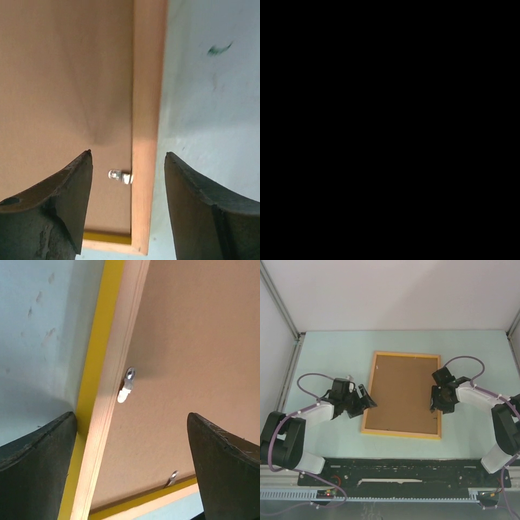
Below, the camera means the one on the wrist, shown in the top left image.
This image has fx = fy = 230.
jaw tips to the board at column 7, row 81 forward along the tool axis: 40 millimetres
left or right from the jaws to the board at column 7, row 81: left
